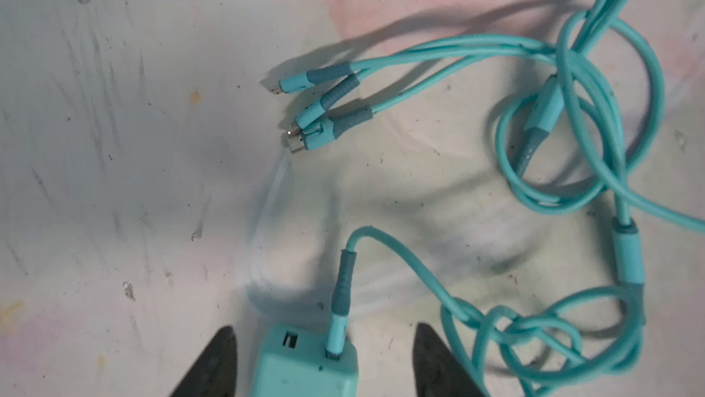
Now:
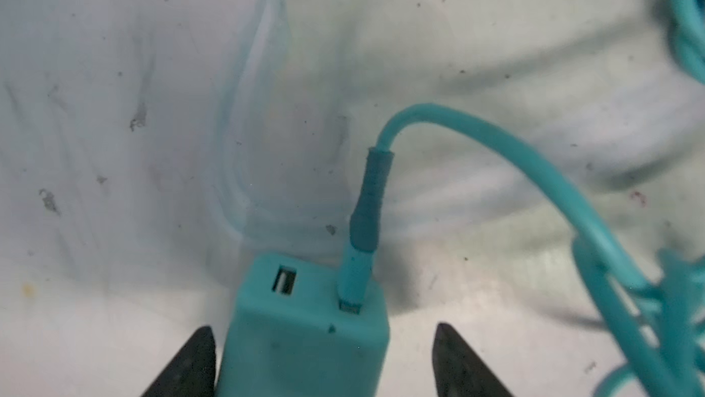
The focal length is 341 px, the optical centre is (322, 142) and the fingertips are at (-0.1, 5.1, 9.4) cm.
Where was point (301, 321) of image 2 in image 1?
[301, 365]
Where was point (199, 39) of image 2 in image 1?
[239, 184]
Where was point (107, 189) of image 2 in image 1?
[171, 281]
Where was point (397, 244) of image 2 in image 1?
[364, 315]
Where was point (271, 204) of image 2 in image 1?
[281, 289]
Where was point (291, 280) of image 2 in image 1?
[294, 340]
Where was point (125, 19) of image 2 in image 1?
[195, 172]
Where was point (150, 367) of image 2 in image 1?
out of view
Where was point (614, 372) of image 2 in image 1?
out of view
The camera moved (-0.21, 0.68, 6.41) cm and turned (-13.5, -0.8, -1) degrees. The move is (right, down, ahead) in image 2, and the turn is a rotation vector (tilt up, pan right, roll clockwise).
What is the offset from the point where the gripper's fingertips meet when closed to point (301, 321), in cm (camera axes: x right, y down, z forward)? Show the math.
Match in image 1: (301, 365)
Lens distortion: small, but non-square pixels can throw off triangulation
Depth ~ 8.1 cm
Right of the camera ~ -0.5 cm
Down from the camera ~ 3.9 cm
Offset = (right, down, depth) - fingertips = (-0.5, 3.9, 8.1) - (-0.1, 5.1, 9.4) = (-0.4, -1.2, -1.3) cm
Is that point where the fingertips would close? maybe
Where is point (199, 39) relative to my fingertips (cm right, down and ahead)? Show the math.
Match in image 1: (239, 184)
Lens distortion: small, but non-square pixels can throw off triangulation
Depth ~ 9.5 cm
Right of the camera ~ -3.4 cm
Down from the camera ~ -2.7 cm
Offset = (right, down, depth) - fingertips = (-3.4, -2.7, 9.5) - (-0.1, 5.1, 9.4) = (-3.3, -7.8, 0.1) cm
Is that point where the fingertips would close? no
